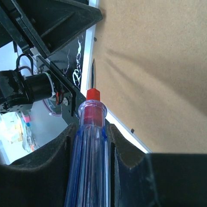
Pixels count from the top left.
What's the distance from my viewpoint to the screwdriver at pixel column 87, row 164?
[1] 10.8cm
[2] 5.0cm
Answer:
1
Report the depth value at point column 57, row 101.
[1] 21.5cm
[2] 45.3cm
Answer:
2
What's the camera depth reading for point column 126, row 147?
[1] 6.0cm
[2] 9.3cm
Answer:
2
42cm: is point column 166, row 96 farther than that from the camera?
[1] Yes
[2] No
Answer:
2
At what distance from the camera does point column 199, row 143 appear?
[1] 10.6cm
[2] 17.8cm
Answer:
2
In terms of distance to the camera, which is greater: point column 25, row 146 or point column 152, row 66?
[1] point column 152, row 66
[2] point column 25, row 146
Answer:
2
